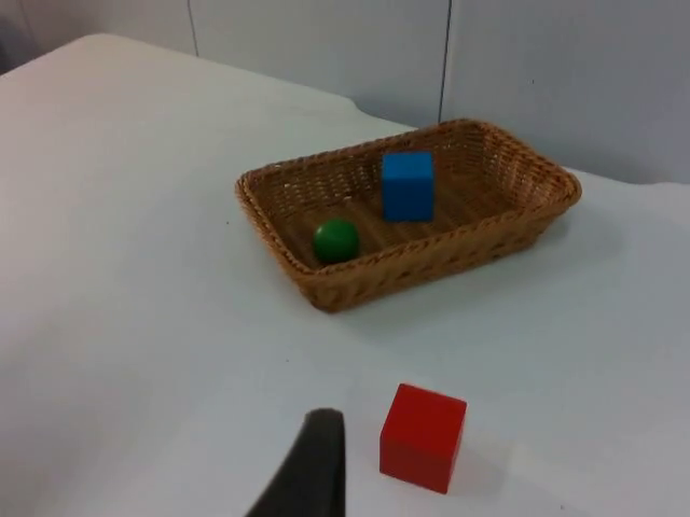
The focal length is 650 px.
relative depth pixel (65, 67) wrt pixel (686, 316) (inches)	16.3
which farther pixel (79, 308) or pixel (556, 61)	pixel (556, 61)
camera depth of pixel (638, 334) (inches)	22.2
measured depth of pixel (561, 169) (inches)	25.0
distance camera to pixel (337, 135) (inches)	32.7
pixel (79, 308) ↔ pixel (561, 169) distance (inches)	18.5
